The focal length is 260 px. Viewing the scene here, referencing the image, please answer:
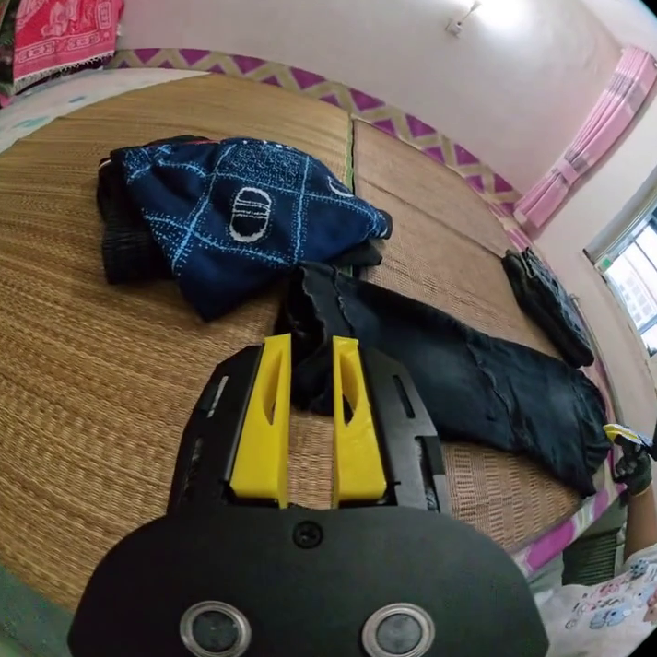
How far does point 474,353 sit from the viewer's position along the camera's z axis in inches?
17.66

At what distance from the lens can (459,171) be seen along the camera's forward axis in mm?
1870

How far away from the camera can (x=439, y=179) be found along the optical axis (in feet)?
4.207

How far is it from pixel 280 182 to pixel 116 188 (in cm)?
24.1

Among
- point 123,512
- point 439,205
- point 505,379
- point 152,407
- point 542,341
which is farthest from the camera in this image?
point 439,205

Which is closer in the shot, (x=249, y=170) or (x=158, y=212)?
(x=158, y=212)

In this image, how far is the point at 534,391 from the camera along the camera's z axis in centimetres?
48.4

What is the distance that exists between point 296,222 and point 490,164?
95.68 inches

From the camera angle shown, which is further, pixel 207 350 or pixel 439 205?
pixel 439 205

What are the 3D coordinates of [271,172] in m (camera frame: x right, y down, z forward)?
(-0.084, -0.237, 0.352)

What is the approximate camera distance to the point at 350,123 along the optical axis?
1272 millimetres

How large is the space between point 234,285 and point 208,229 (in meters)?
0.077

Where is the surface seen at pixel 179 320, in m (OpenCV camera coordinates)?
(-0.161, -0.010, 0.255)

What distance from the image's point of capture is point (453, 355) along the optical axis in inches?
16.48

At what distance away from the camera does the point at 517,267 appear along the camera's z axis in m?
0.761

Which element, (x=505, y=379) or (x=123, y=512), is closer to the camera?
(x=123, y=512)

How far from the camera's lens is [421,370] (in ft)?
1.194

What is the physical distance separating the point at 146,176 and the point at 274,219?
19.5cm

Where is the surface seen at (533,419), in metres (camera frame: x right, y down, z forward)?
(0.430, 0.184, 0.426)

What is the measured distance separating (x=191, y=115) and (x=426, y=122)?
5.981 feet

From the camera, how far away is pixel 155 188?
10.30 inches

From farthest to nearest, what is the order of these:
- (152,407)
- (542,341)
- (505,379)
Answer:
(542,341)
(505,379)
(152,407)

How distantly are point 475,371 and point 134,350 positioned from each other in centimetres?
50.3
